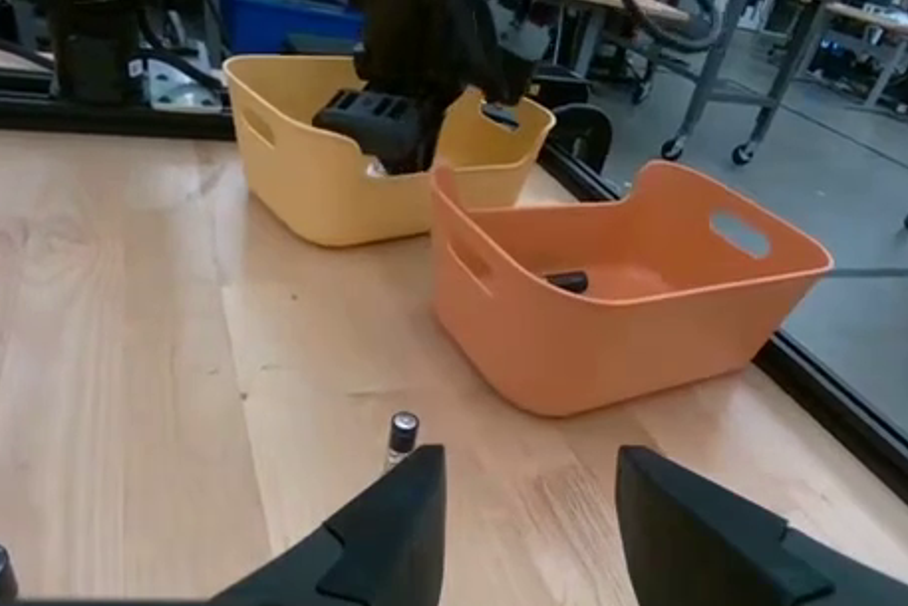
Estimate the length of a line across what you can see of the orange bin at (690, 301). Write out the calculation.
Real span ≈ 19.3 cm
Edges: (433, 293), (813, 282)
Span in pixels = √((813 − 433)² + (293 − 282)²) = 380 px
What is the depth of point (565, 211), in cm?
39.7
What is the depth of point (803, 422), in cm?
36.0
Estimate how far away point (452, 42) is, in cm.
34.0
